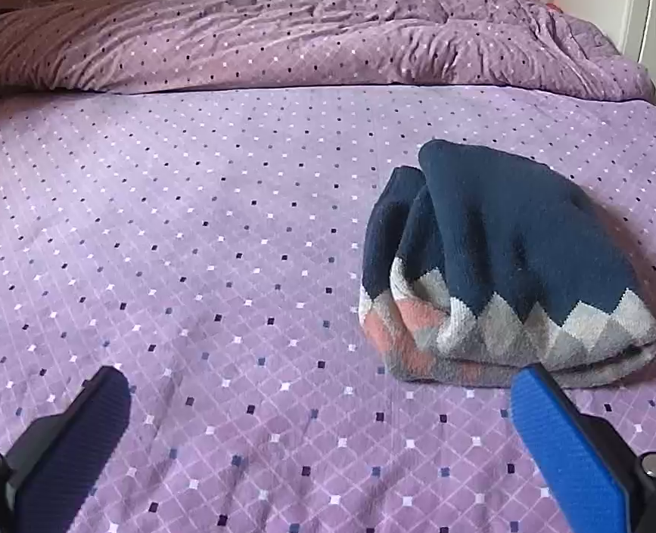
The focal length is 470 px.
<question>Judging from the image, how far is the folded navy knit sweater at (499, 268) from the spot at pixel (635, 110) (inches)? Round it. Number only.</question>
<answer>33</answer>
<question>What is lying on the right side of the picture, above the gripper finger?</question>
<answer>A folded knit garment</answer>
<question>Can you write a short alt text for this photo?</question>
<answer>A folded navy knit garment with a diamond pattern lies on a purple patterned bed in front of a gripper.</answer>
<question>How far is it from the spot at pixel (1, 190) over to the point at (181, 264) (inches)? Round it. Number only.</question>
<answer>16</answer>
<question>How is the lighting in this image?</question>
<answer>The scene is lit by soft, fairly even light, bright enough to see the fabric patterns clearly.</answer>
